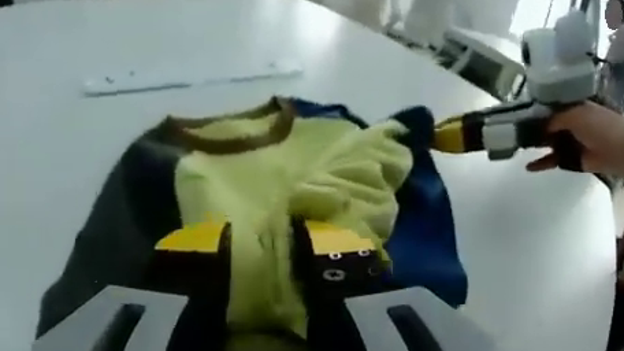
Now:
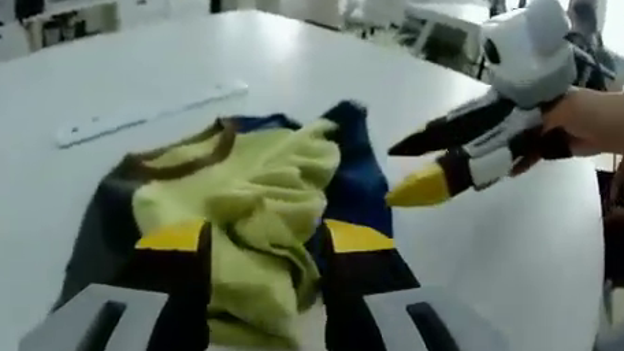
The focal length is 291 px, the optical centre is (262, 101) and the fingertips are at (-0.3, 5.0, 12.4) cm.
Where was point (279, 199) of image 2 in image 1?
[360, 197]
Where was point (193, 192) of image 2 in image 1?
[246, 174]
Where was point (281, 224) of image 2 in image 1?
[364, 225]
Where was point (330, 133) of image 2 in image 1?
[399, 136]
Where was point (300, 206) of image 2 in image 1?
[381, 208]
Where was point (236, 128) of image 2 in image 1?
[294, 110]
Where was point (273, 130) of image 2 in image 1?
[335, 121]
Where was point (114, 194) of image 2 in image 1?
[149, 158]
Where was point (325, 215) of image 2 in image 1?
[396, 221]
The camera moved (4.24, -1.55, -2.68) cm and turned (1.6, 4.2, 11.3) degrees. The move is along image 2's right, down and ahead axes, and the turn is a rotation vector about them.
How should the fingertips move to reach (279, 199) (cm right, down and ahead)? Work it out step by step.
Match in image 1: (360, 197)
Lens distortion: too large to triangulate
Estimated depth ≈ 18.8 cm
Right of the camera ≈ 1.2 cm
Down from the camera ≈ 6.6 cm
From the fingertips = (right, down, depth) − fingertips = (1.2, 6.6, 18.8) − (-0.3, 5.0, 12.4) = (1.5, 1.6, 6.4) cm
If I closed now, would that point be between the fingertips? no
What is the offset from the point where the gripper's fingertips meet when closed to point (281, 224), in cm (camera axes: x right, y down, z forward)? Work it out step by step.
Match in image 1: (364, 225)
Lens distortion: too large to triangulate
Estimated depth ≈ 15.7 cm
Right of the camera ≈ 1.1 cm
Down from the camera ≈ 7.0 cm
From the fingertips = (right, down, depth) − fingertips = (1.1, 7.0, 15.7) − (-0.3, 5.0, 12.4) = (1.4, 2.0, 3.3) cm
If I closed now, would that point be between the fingertips? no
